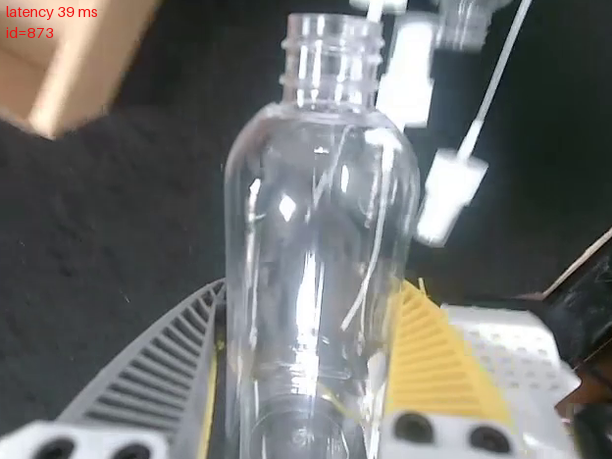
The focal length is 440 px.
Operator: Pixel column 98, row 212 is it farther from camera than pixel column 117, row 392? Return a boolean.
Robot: True
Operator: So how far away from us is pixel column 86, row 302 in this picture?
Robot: 25.1cm.
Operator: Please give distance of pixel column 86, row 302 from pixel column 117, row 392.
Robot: 16.3cm.
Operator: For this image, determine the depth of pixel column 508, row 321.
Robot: 24.1cm.
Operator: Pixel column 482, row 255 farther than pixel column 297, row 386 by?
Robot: 11.0cm.
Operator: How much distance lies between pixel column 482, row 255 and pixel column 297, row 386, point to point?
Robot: 14.7cm.
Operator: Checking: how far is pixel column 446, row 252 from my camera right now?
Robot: 23.3cm.
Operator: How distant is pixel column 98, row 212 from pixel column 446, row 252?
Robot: 18.2cm.
